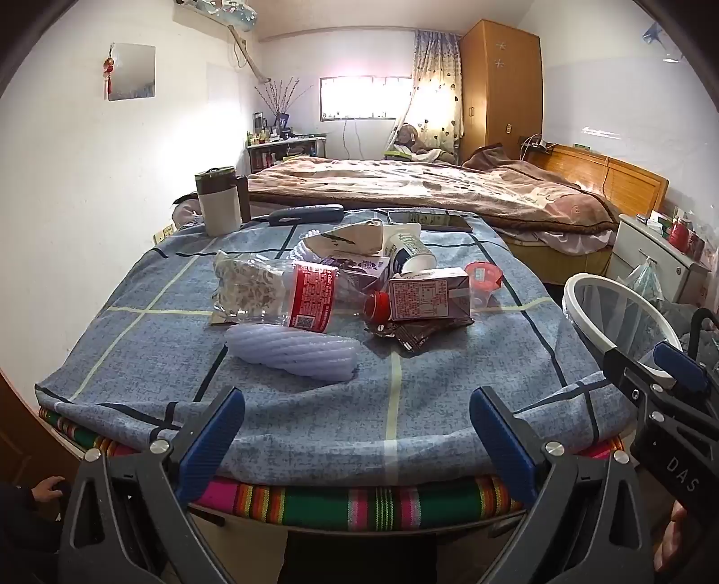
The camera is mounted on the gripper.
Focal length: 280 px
Operator: Quick one: depth of the dark wrapper, in inches? Return JSON.
Robot: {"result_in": 8.9}
Operator: Between the mug at pixel 218,202 and the spot at pixel 224,299, which is nearer the lens? Return JSON.
Robot: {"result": "spot at pixel 224,299"}
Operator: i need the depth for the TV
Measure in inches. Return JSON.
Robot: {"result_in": null}
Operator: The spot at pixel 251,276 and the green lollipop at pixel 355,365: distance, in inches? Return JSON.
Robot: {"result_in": null}
Operator: Quick one: the spot at pixel 446,215 or the spot at pixel 197,331, which is farther out from the camera? Return JSON.
Robot: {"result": "spot at pixel 446,215"}
Operator: What's the camera's distance to the spot at pixel 512,157, in inches? Return JSON.
Robot: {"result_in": 69.8}
